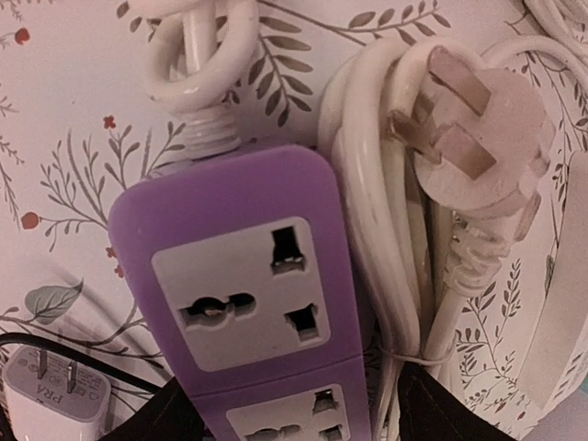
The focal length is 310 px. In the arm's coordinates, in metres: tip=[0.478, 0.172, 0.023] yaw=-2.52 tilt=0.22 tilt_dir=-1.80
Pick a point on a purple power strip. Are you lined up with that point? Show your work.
Purple power strip: at (252, 187)
Where the gripper would land: (299, 380)
Error right in the image: about -0.010 m
Error up in the image: about 0.066 m
Image right, in the arm's axes = (cos(yaw), sin(yaw)) = (cos(-2.52), sin(-2.52)) = (-0.813, -0.582)
Image up, in the arm's axes = (-sin(yaw), cos(yaw)) = (0.582, -0.813)
Move = error right * image right + error up * image up = -0.010 * (-0.813, -0.582) + 0.066 * (0.582, -0.813) = (0.047, -0.048) m
New position = tip + move = (0.478, 0.172) + (0.047, -0.048) = (0.525, 0.124) m
Distance to move = sqrt(0.047^2 + (-0.048)^2) = 0.067 m
Lined up (within 0.02 m)? 0.067 >= 0.02, so no
